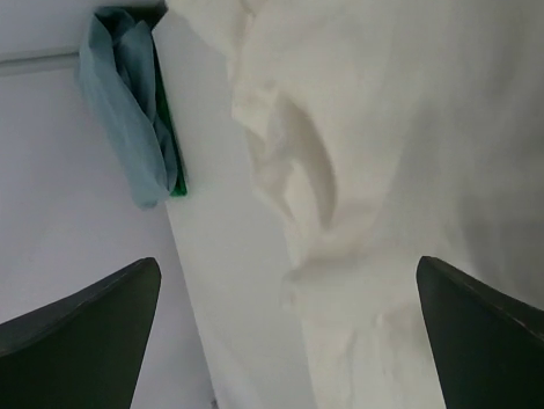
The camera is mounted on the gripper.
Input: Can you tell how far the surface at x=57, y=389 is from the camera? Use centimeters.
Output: I'd say 8.8 centimetres.
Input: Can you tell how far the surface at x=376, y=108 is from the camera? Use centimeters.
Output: I'd say 20.3 centimetres.
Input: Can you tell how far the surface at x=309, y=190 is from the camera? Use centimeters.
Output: I'd say 26.5 centimetres.
